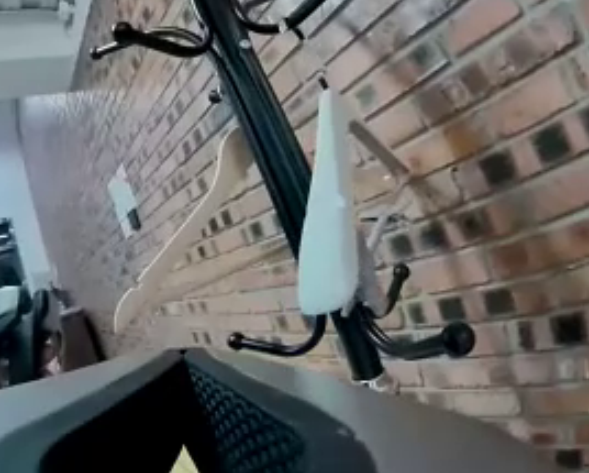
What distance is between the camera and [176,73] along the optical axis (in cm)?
83.3

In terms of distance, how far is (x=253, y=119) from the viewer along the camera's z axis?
316 millimetres

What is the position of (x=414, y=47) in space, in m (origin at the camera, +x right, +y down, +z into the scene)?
(0.189, -0.265, 0.453)

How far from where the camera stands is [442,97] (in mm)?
457

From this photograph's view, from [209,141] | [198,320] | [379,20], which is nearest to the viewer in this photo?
[379,20]

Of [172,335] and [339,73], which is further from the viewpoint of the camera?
[172,335]

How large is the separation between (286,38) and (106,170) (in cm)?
127.8

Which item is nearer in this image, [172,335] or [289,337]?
[289,337]

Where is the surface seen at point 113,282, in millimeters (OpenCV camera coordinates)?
(-1108, 322, 1869)

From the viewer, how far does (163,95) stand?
914 mm

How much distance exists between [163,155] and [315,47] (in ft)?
2.18

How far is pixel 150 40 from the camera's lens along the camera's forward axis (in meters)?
0.24

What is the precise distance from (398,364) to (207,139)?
0.68 m

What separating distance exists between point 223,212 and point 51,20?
68.47 inches

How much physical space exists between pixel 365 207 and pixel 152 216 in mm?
891

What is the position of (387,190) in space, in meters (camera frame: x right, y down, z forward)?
(0.154, -0.073, 0.561)

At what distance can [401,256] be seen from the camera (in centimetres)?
58.2

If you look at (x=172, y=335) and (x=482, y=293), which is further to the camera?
(x=172, y=335)

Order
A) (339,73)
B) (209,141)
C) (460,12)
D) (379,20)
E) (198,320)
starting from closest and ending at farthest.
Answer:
1. (460,12)
2. (379,20)
3. (339,73)
4. (209,141)
5. (198,320)

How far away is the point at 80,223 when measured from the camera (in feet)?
7.14

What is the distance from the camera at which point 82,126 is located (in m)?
1.57

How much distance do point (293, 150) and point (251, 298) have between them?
64.3 centimetres

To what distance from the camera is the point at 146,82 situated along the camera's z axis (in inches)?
37.98
